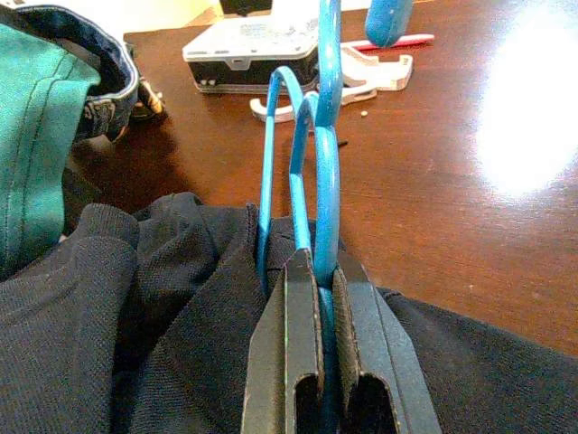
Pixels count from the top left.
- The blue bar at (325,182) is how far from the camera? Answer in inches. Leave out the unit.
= 3.7
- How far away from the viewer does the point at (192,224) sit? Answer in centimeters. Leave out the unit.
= 17.5
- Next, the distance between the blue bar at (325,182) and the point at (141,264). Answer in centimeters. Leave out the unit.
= 9.8
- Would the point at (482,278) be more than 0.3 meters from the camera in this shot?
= no
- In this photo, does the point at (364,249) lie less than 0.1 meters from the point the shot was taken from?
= no
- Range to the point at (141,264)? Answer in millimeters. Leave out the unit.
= 154
